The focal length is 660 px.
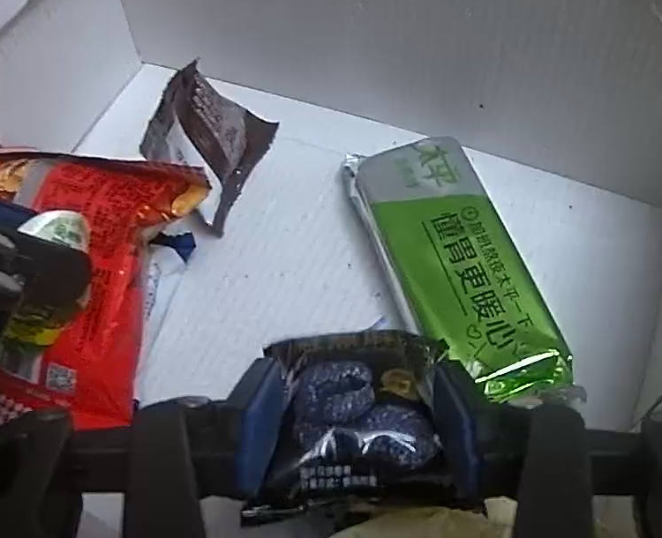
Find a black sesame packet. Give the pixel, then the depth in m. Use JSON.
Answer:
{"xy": [354, 415], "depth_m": 0.126}

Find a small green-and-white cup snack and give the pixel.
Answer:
(56, 231)

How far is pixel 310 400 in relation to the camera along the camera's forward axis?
12.9cm

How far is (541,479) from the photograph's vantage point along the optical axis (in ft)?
0.246

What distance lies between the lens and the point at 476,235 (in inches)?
9.15

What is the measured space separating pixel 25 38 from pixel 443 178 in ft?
0.592

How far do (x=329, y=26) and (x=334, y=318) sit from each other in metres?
0.118

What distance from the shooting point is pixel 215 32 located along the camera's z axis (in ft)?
0.937

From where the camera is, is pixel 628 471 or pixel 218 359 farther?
pixel 218 359

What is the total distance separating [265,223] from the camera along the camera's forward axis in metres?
0.268

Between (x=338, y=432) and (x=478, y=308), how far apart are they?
108 mm

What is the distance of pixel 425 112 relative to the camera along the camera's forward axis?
273mm

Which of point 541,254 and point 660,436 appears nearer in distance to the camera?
point 660,436

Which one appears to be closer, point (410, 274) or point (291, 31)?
point (410, 274)

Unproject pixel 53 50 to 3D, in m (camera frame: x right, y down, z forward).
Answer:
(-0.123, -0.094, 0.260)

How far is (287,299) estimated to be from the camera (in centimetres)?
25.0

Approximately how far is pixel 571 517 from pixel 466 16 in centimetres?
20.1

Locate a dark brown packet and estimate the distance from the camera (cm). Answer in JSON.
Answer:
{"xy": [204, 133], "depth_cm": 24.9}

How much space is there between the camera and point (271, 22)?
26.8 cm

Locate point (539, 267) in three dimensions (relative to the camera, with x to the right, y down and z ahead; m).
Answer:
(0.081, 0.000, 0.246)

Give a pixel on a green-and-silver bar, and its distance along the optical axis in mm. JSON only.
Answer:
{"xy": [464, 265], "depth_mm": 227}
